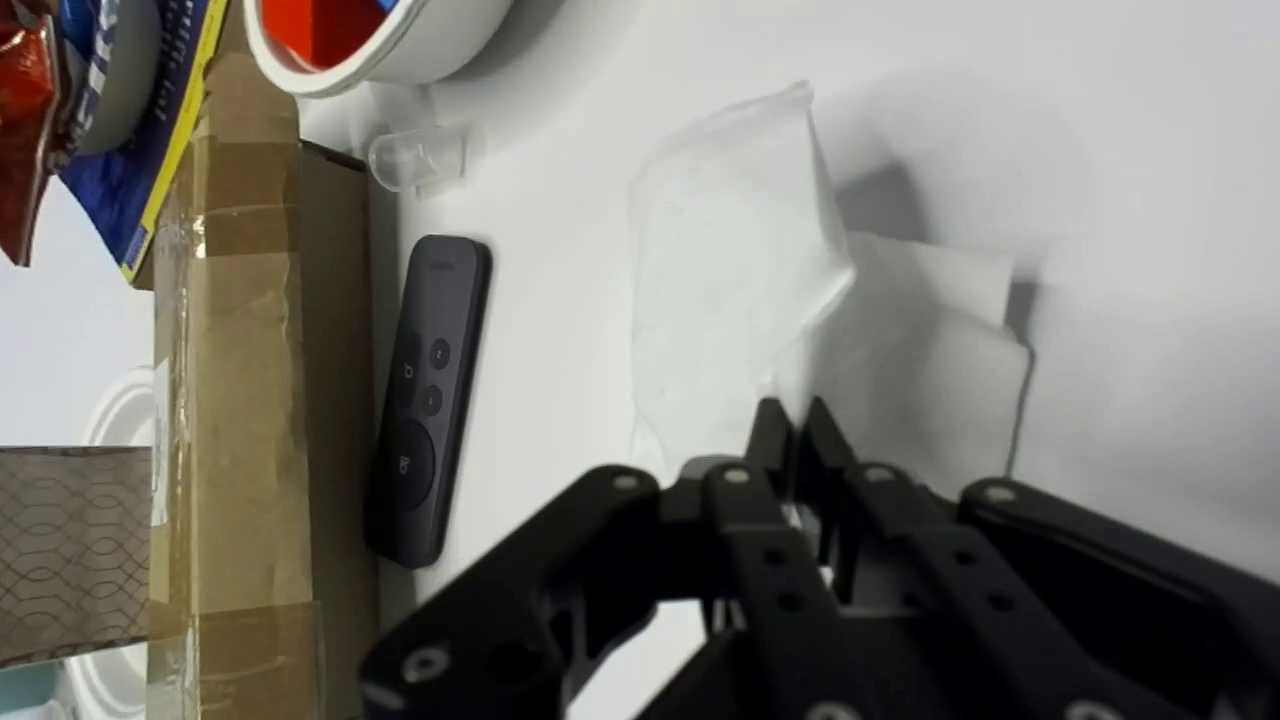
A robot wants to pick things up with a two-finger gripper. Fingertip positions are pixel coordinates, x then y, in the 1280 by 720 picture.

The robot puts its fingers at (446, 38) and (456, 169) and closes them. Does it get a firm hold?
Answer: No

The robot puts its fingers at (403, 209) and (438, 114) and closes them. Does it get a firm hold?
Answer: No

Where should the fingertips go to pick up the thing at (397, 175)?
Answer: [[426, 110], [428, 208]]

